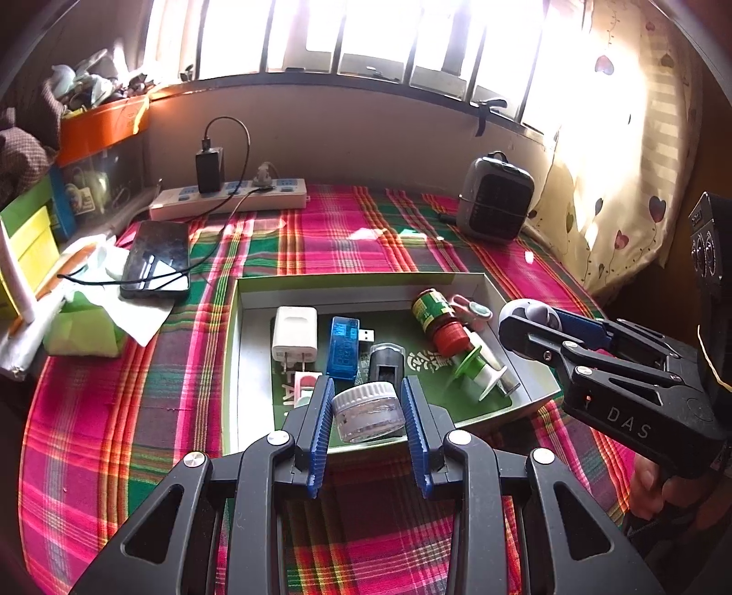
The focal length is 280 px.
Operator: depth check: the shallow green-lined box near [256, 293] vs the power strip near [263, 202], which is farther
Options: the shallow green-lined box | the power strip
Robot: the power strip
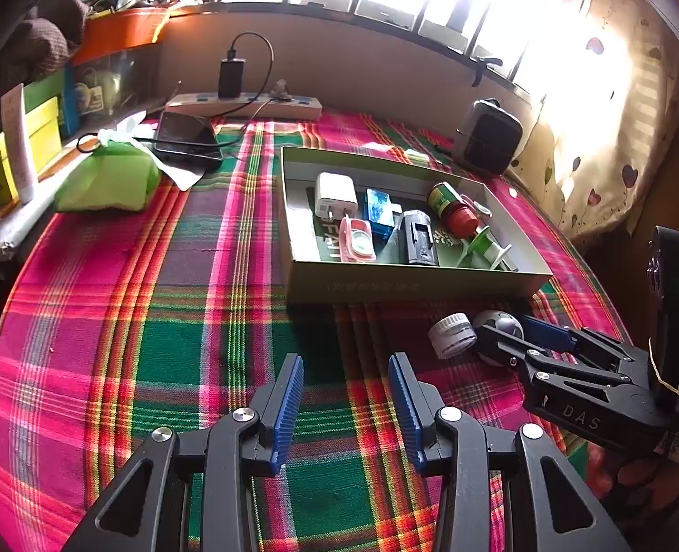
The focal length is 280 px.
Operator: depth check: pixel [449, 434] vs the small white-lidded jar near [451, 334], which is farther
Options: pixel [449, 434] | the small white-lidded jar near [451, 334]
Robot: the small white-lidded jar near [451, 334]
